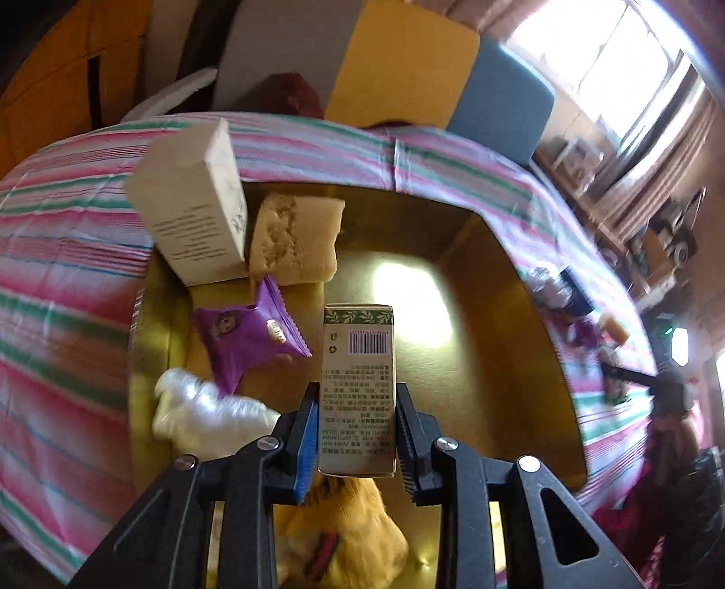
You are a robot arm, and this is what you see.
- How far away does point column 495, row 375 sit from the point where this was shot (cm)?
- About 21.2 cm
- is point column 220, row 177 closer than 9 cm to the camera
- No
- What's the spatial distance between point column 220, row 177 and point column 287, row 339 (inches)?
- About 3.6 in
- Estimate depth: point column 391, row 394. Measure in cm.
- About 10.2 cm
